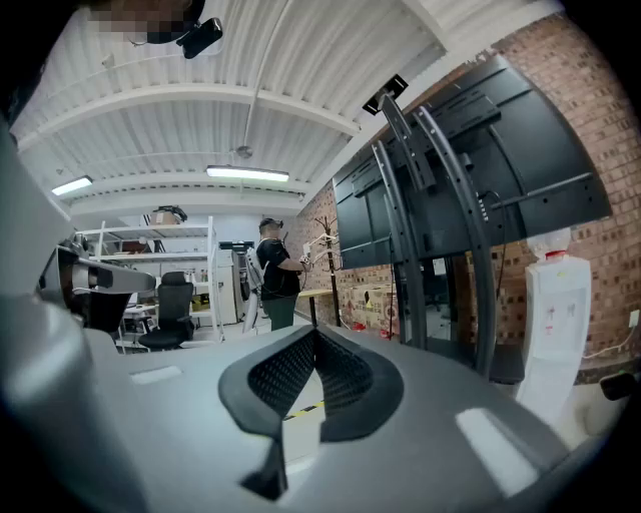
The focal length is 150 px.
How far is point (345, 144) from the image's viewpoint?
192.2 centimetres

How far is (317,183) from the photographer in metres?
2.452

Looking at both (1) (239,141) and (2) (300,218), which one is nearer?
(1) (239,141)

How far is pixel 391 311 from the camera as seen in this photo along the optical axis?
3.005 feet

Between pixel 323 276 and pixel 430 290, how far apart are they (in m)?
1.835

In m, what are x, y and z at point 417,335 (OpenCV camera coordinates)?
(0.297, 0.250, 0.391)

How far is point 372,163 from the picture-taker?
23.06 inches

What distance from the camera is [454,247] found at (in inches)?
14.30

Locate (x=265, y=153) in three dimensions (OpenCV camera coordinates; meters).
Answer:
(-0.803, -1.469, 1.910)

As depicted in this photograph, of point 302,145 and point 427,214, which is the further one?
point 302,145

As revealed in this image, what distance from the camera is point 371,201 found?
2.290ft

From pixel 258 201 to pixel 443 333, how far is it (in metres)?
3.096

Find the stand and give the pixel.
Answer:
(462, 194)

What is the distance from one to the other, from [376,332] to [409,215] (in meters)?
0.989

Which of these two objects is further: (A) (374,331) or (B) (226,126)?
(B) (226,126)

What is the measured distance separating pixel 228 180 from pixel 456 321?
319.3cm

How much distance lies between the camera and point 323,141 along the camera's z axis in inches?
72.63

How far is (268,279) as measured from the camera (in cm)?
131.8
